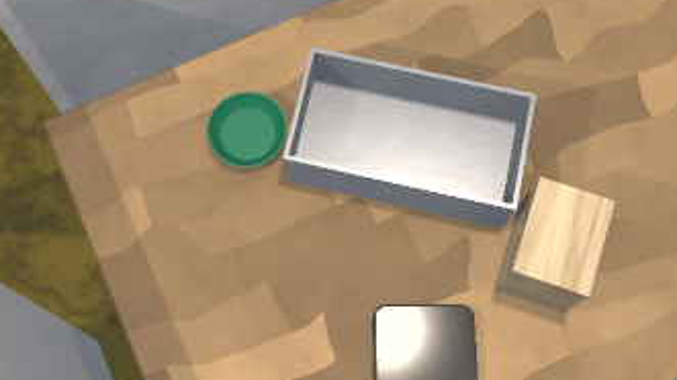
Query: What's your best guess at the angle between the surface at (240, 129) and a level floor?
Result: 0 degrees
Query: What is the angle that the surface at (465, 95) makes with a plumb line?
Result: 1 degree
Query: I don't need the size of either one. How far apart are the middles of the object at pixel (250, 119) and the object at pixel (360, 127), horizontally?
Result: 4 inches
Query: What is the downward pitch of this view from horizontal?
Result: 74 degrees
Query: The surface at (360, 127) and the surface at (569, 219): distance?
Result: 6 inches
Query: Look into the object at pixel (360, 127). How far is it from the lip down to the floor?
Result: 2 inches
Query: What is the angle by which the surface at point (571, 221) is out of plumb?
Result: 90 degrees
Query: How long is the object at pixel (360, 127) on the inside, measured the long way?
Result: 6 inches
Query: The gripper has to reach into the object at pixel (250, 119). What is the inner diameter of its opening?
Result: 2 inches
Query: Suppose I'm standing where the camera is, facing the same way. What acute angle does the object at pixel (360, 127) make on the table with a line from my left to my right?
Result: 13 degrees
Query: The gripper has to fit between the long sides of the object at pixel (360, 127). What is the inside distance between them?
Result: 3 inches
